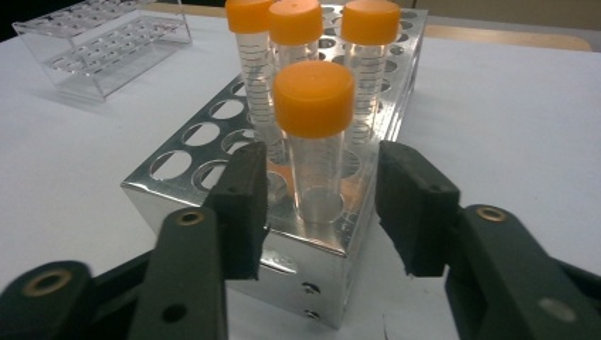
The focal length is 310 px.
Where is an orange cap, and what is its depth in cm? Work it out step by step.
Location: (295, 14)
Endpoints: (270, 22), (321, 22)
Apparent size = 321 − 270 = 51 px
Real size ≈ 1.9 cm
Depth = focal length × real size ÷ apparent size = 310 × 1.9 ÷ 51 = 11.5 cm
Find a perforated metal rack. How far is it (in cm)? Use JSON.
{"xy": [309, 251], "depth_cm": 11.1}
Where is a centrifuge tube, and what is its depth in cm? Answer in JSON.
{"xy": [370, 17], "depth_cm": 10.6}
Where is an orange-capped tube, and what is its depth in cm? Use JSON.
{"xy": [323, 98], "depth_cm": 6.7}
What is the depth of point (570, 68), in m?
0.317
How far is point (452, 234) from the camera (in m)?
0.075
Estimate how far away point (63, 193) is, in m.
0.236
